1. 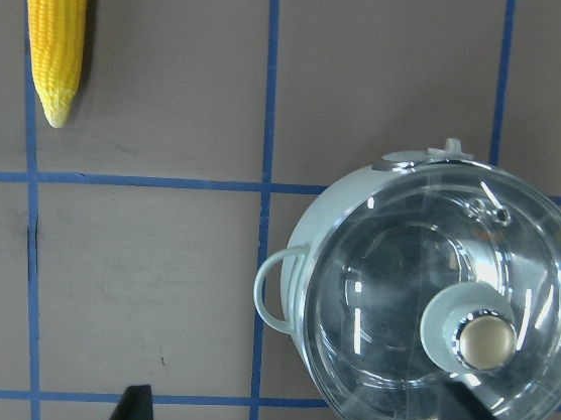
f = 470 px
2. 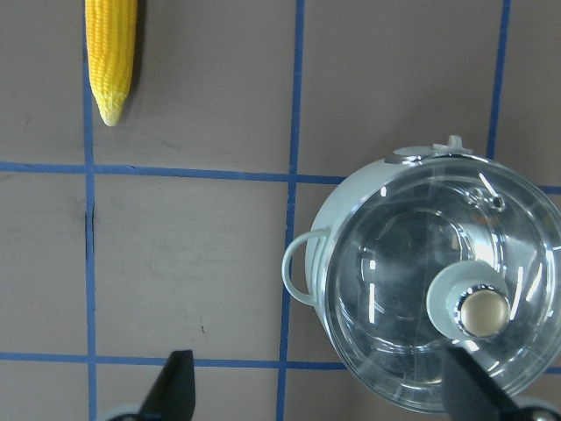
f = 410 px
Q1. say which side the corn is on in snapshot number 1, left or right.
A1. Left

